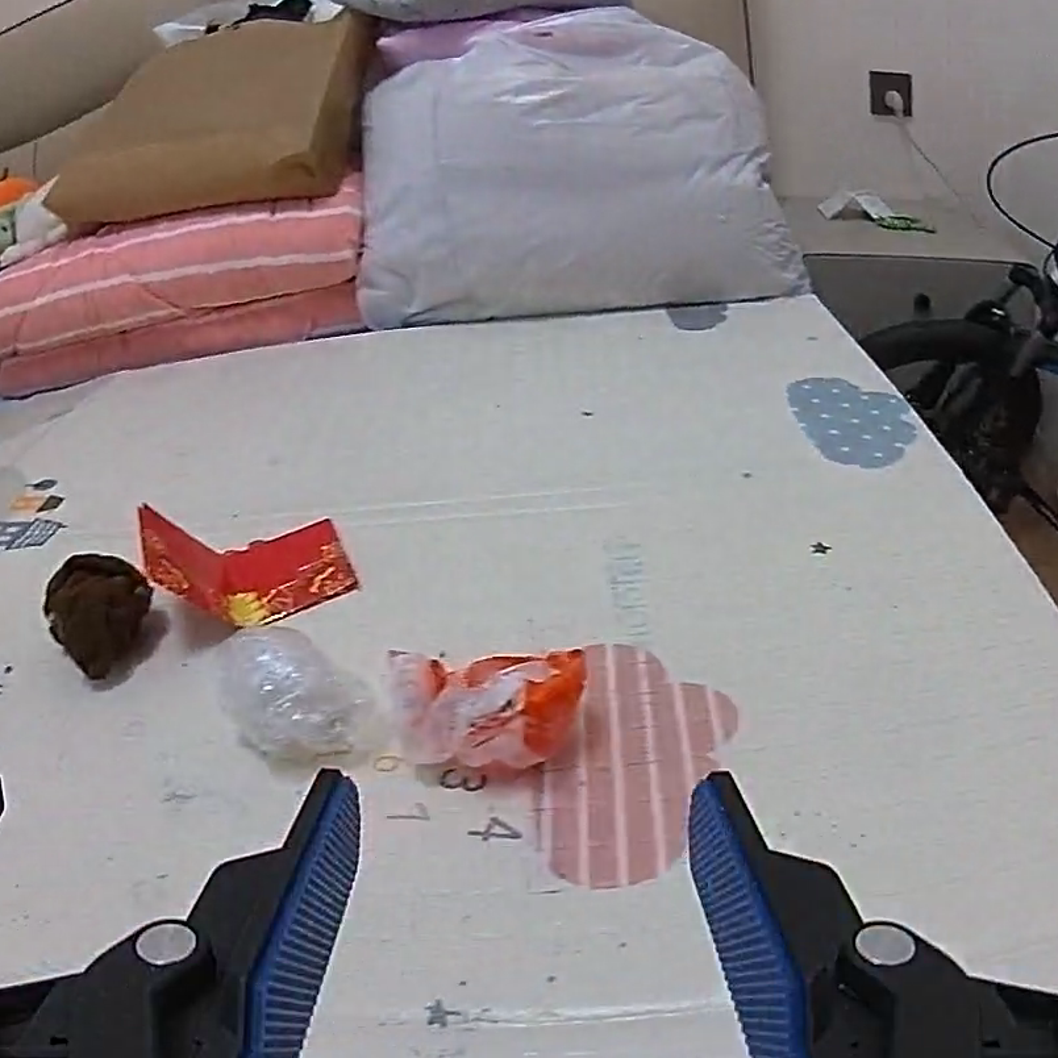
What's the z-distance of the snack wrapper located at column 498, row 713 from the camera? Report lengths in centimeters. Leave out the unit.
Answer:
36.7
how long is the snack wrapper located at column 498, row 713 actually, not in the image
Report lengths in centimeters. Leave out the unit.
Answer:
8.9
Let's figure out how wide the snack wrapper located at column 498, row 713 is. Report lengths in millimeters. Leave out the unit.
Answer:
57
